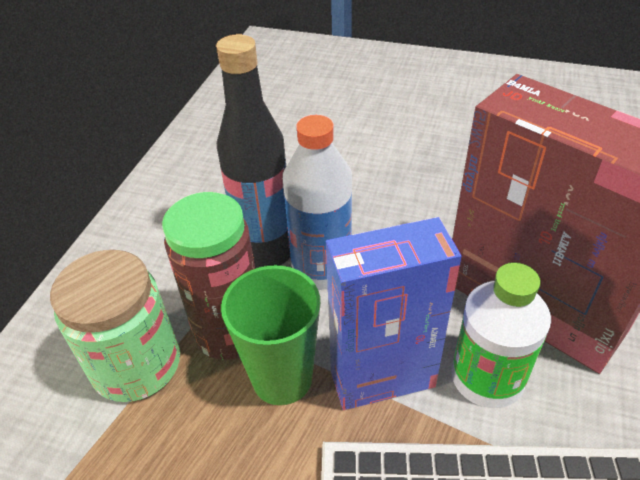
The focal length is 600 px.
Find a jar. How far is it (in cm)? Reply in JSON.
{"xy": [207, 263], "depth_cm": 44.4}
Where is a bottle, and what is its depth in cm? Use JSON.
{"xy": [252, 152], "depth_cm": 51.1}
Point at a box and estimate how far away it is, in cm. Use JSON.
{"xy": [389, 309], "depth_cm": 41.6}
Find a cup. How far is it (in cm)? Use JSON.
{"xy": [272, 317], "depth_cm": 50.6}
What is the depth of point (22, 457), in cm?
48.3
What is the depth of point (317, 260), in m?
0.561
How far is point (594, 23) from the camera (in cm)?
282.3
